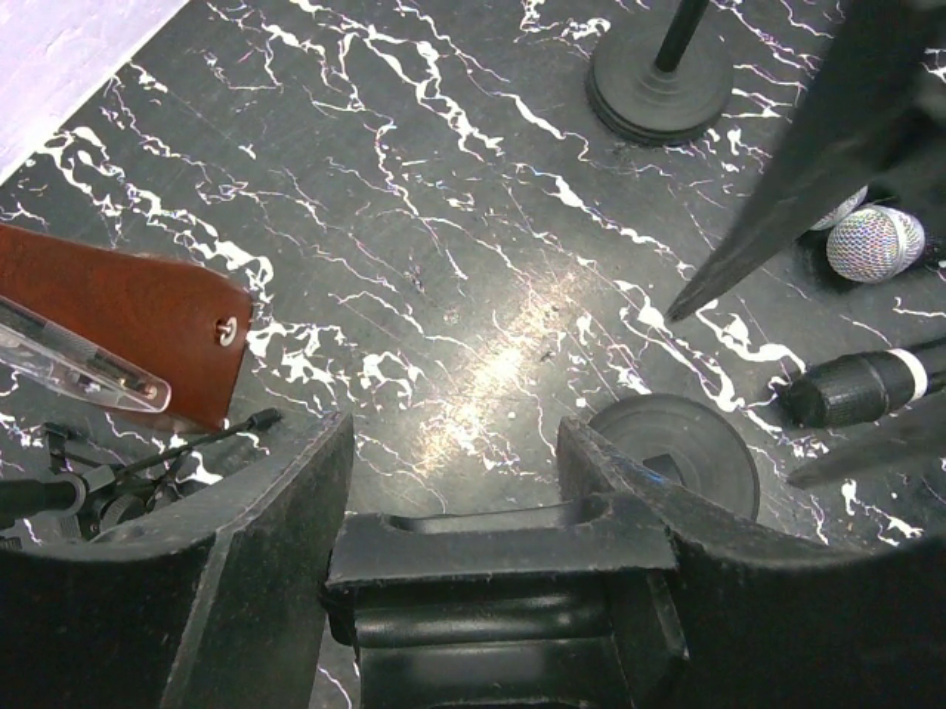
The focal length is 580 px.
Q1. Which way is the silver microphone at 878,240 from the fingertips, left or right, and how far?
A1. Around 27.2 centimetres right.

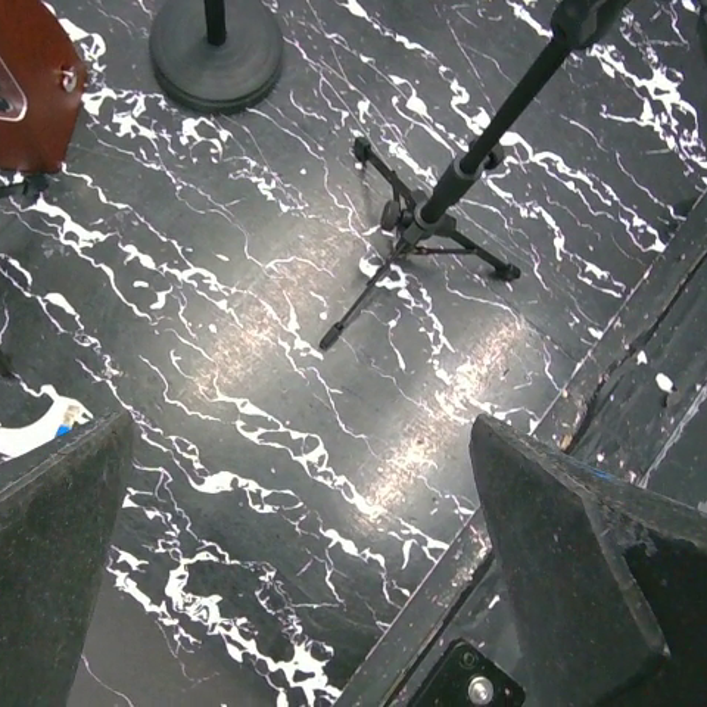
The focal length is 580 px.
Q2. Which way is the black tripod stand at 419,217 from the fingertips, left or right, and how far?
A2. Around 7.6 centimetres right.

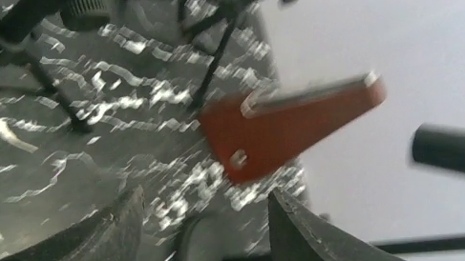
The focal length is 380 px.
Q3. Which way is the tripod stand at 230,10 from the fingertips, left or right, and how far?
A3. Around 2.5 centimetres right.

